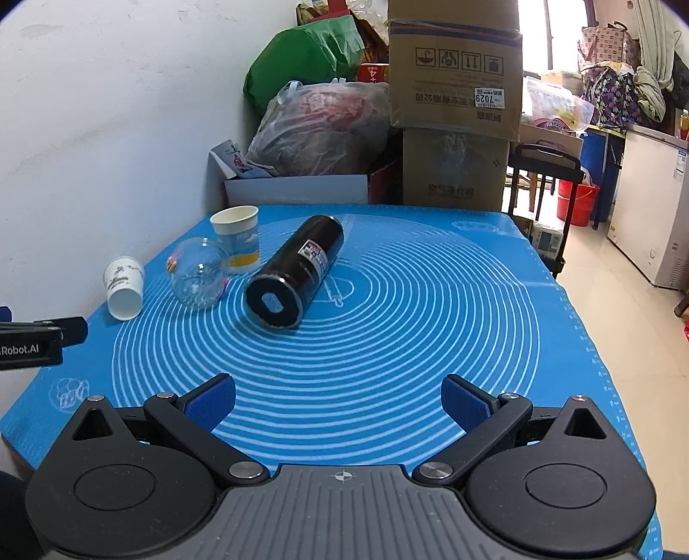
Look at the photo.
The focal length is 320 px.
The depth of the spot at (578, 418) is 7.2 cm.
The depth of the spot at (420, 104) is 51.4 cm.
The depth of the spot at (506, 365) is 27.6 cm.
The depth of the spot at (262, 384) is 27.8 cm.
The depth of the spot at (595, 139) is 151.8 cm.
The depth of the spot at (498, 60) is 41.4 cm.
